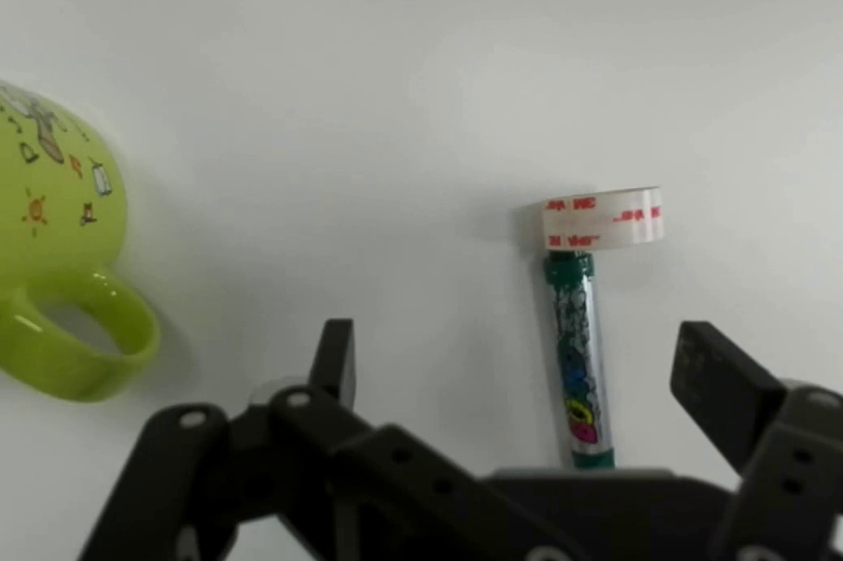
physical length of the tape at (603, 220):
4.1cm
